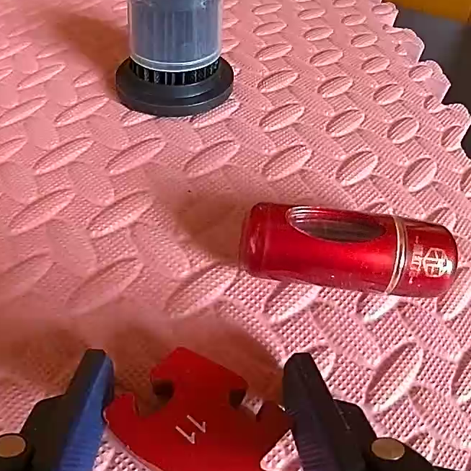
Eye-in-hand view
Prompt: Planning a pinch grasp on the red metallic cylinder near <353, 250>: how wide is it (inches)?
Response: roughly 0.9 in

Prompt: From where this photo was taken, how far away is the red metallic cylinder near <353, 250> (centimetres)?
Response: roughly 12.7 cm

